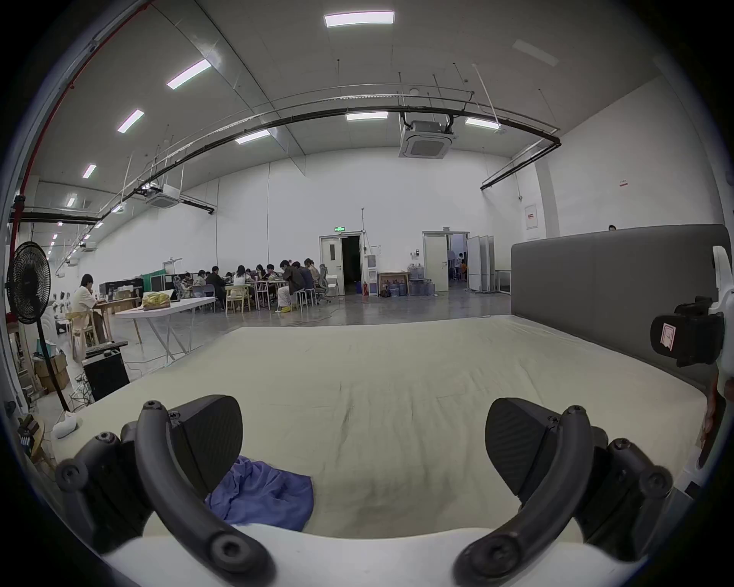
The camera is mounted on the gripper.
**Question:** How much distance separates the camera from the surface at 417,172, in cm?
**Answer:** 698

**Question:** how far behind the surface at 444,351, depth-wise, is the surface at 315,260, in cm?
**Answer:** 653

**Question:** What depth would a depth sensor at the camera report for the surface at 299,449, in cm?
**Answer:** 36

